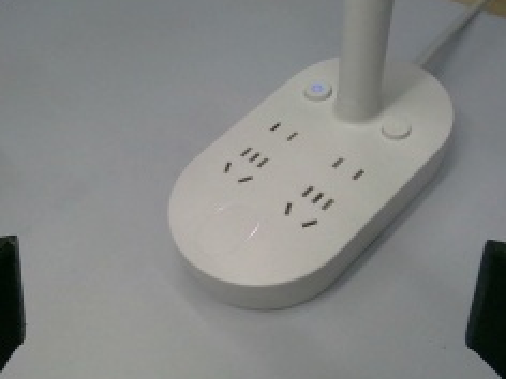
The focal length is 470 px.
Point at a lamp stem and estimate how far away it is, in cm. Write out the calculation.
Location: (365, 35)
Edge pixels: (342, 38), (387, 41)
Size in pixels = sqrt((387 - 342)^2 + (41 - 38)^2) = 45 px
Actual size ≈ 2.1 cm
Depth = focal length * actual size / size in pixels = 470 * 2.1 / 45 = 21.9 cm
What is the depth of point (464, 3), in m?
0.347
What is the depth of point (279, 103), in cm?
27.7
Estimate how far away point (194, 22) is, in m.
0.393
